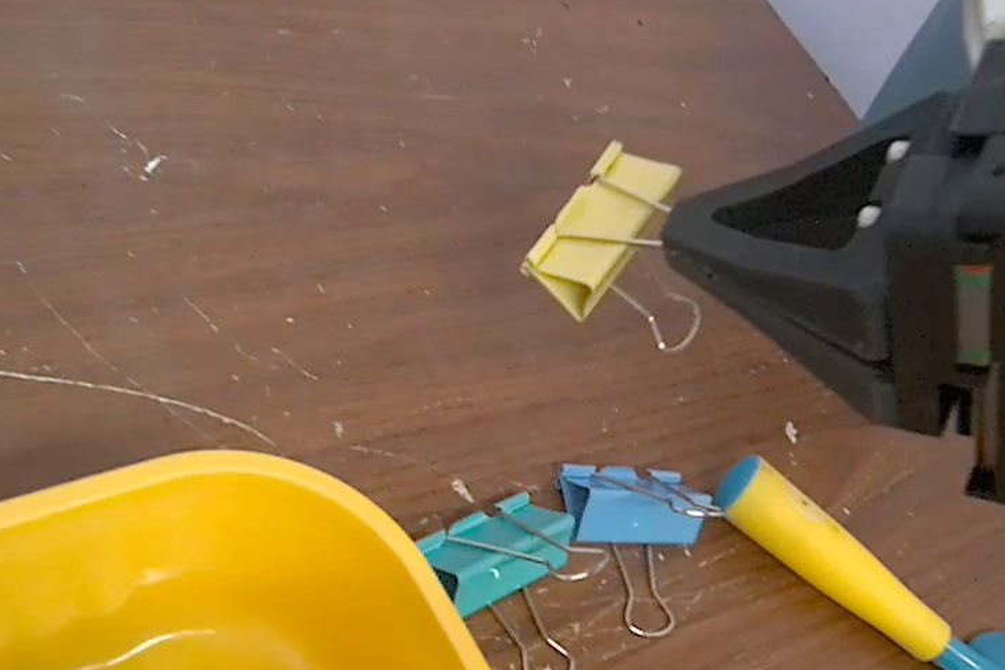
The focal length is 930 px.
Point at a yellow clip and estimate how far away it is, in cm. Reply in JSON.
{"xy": [598, 230], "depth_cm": 29.2}
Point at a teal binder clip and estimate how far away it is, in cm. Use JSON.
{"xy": [496, 549], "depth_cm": 29.9}
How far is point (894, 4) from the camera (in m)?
0.595
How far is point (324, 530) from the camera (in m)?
0.231
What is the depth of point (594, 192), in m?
0.297
